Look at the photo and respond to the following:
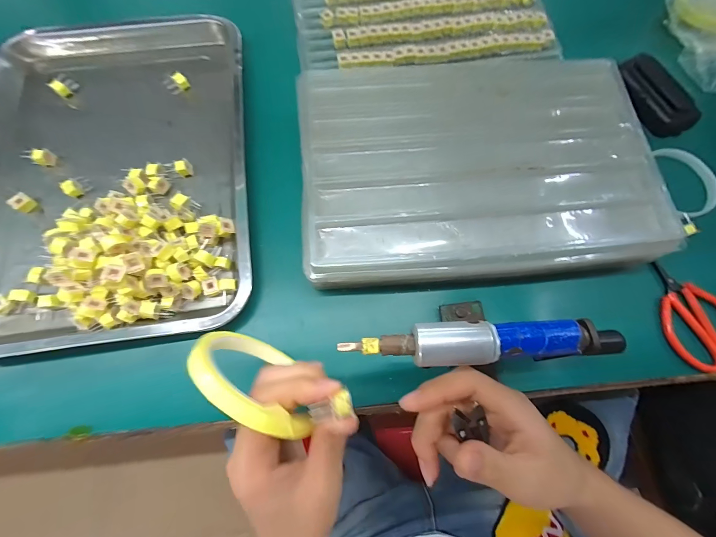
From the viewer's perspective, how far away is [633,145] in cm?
29.6

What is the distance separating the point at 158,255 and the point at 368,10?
389 millimetres

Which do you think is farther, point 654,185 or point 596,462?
point 596,462

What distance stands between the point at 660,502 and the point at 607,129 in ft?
1.910

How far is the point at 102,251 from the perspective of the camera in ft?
0.879

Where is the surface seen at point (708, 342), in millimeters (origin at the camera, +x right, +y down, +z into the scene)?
(327, 69, 290)

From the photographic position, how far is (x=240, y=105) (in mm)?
342

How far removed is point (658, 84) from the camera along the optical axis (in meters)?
0.353

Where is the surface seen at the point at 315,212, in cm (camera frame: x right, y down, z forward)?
(-3.8, -4.9, 27.3)

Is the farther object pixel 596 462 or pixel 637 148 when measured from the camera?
pixel 596 462

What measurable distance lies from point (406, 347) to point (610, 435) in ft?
1.316

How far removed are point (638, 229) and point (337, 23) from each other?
418 mm

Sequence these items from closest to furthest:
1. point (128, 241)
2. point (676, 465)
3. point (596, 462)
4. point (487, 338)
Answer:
1. point (487, 338)
2. point (128, 241)
3. point (596, 462)
4. point (676, 465)

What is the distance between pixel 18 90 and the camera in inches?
14.29

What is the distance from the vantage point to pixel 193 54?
39.0cm

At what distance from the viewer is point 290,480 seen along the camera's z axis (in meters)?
0.183

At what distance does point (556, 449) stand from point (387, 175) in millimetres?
250

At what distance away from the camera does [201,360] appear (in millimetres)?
173

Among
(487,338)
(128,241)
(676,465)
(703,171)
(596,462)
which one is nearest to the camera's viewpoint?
(487,338)

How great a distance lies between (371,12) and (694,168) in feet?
1.377

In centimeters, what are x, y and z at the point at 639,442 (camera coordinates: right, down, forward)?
(46.1, 28.6, 51.0)

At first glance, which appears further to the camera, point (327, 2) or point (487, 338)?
point (327, 2)

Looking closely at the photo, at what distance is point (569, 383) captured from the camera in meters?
0.282
